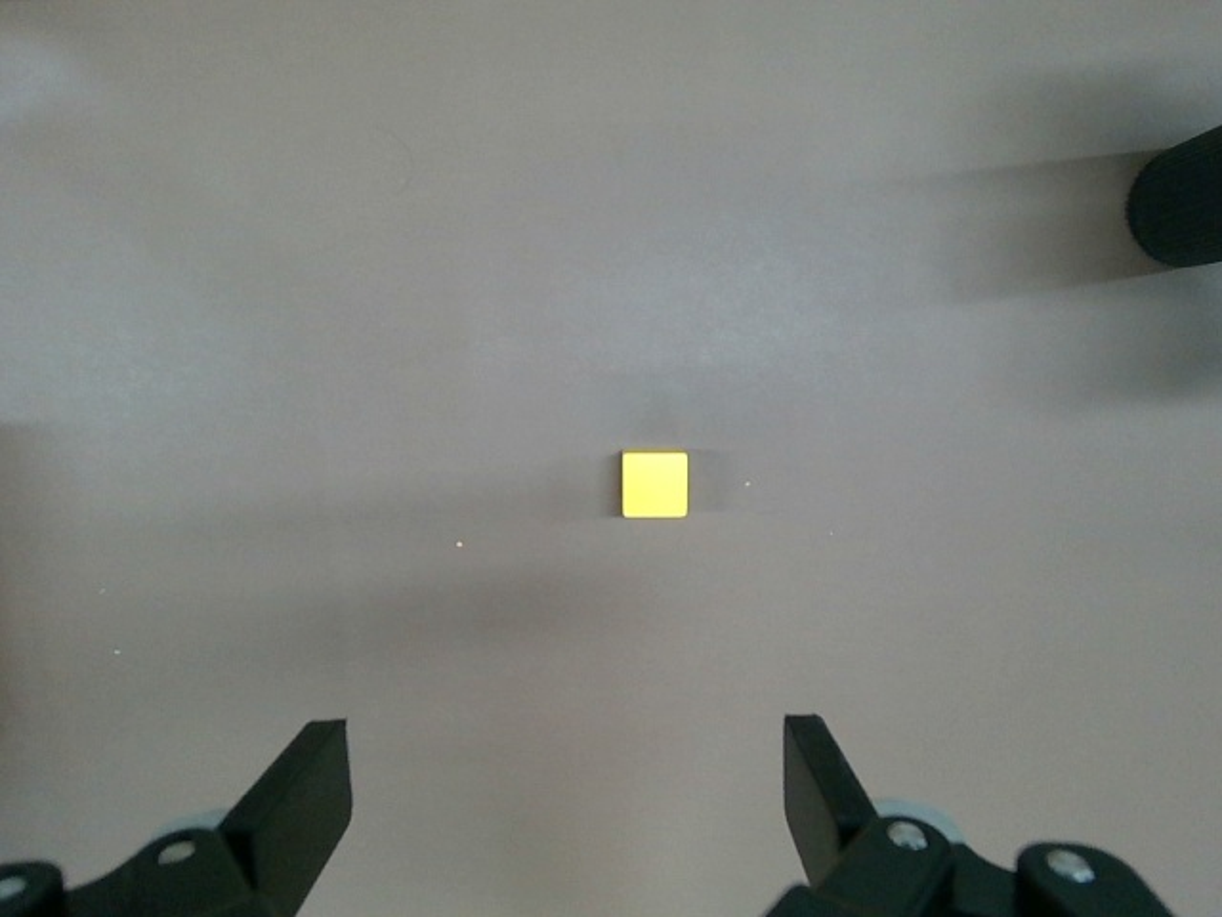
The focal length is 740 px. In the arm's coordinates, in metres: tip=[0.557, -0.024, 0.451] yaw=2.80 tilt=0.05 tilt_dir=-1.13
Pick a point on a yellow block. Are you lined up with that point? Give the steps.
Yellow block: at (655, 476)
Where the gripper would land: (616, 488)
Gap right in the picture ≈ 0.032 m
Gap up in the picture ≈ 0.012 m
Picture right, in the arm's axes = (cos(yaw), sin(yaw)) = (cos(2.80), sin(2.80)) = (-0.942, 0.335)
Picture up, in the arm's axes = (-sin(yaw), cos(yaw)) = (-0.335, -0.942)
Move = gap right × picture right + gap up × picture up = 0.032 × (-0.942, 0.335) + 0.012 × (-0.335, -0.942) = (-0.034, -0.001) m
New position = tip + move = (0.557, -0.024) + (-0.034, -0.001) = (0.523, -0.025) m
Distance to move = √((-0.034)² + (-0.001)²) = 0.034 m
Lined up (within 0.02 m)? 0.034 ≥ 0.02, so no
